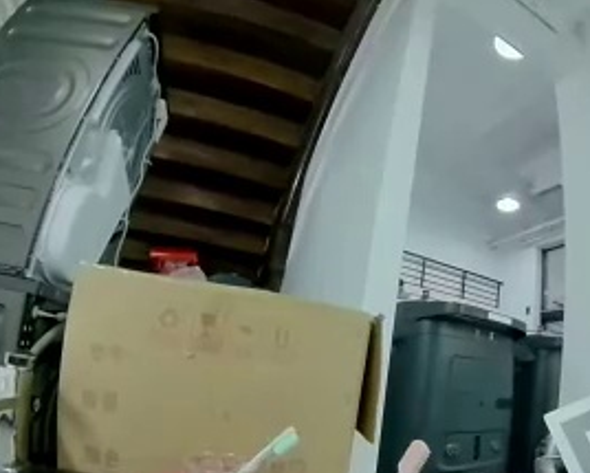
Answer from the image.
> Compute the depth of pixel [256, 240] in camera coordinates. Report lengths in feet.
Roughly 7.8 ft.
> Compute the depth of pixel [430, 388] in camera coordinates. Report lengths in feet.
Roughly 2.9 ft.
> Compute the depth of pixel [381, 34] in camera coordinates. Report lengths in feet.
Roughly 5.2 ft.
> Compute the depth of pixel [320, 75] in camera coordinates. Report lengths in feet.
Roughly 5.9 ft.
> Compute the depth of pixel [293, 137] in camera coordinates. Report lengths in feet.
Roughly 6.3 ft.
> Compute the depth of pixel [137, 117] in camera coordinates. Report lengths in feet.
Roughly 3.9 ft.
> How far back from the lens is pixel [388, 425]? Report lengths in feet.
I'd say 3.0 ft.
